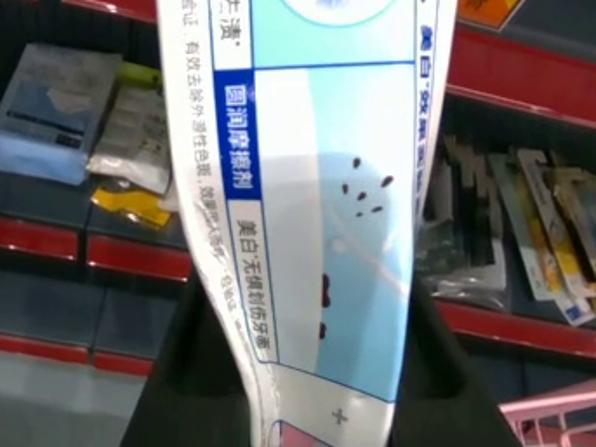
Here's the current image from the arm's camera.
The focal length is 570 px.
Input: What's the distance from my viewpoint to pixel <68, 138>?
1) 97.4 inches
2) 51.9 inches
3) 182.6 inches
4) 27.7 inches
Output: 4
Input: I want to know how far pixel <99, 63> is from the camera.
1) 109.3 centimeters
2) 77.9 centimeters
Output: 2
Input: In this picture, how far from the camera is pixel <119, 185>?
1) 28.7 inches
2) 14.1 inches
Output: 1
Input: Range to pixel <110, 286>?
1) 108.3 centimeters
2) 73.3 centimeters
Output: 1
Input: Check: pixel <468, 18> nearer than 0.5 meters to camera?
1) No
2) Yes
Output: 2
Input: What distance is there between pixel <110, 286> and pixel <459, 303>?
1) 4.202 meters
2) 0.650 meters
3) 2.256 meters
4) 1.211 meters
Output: 2
